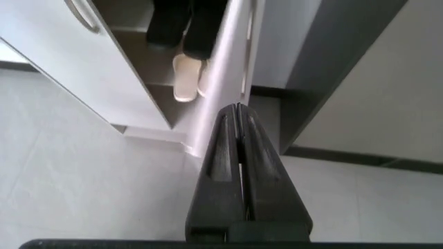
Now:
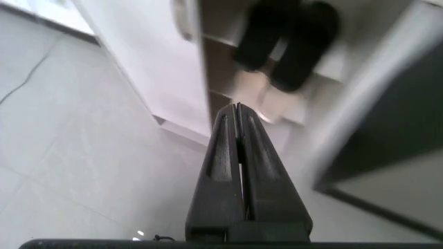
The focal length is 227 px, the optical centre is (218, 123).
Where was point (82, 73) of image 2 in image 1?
[34, 104]
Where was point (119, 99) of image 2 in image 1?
[77, 119]
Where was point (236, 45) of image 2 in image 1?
[147, 29]
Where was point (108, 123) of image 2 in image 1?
[71, 145]
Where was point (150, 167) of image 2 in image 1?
[122, 177]
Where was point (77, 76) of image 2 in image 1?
[29, 108]
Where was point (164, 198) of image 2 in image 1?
[142, 202]
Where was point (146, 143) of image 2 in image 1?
[113, 155]
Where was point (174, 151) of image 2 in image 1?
[142, 155]
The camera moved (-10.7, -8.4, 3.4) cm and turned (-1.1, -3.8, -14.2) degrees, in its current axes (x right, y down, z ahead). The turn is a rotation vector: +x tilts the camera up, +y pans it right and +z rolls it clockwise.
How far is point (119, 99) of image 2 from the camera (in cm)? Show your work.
Match in image 1: (77, 119)
Lens distortion: small
Corrected for the turn = (77, 119) rotated by (1.1, 3.8, 14.2) degrees = (102, 83)
Parallax in x = 102 - 119 = -17 px
Pixels from centre = 102 - 218 = -116 px
Depth = (focal length * move right - pixels from centre * move ahead) / parallax = (227 * (-10.7) - (-116) * 3.4) / (-17) = (-2428.9 - (-394.4)) / (-17) = -2034.5 / (-17) = 119.7 cm
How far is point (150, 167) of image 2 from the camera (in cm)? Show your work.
Match in image 1: (122, 177)
Lens distortion: small
Corrected for the turn = (122, 177) rotated by (1.1, 3.8, 14.2) degrees = (130, 149)
Parallax in x = 130 - 150 = -20 px
Pixels from centre = 130 - 218 = -88 px
Depth = (focal length * move right - pixels from centre * move ahead) / parallax = (227 * (-10.7) - (-88) * 3.4) / (-20) = (-2428.9 - (-299.2)) / (-20) = -2129.7 / (-20) = 106.5 cm
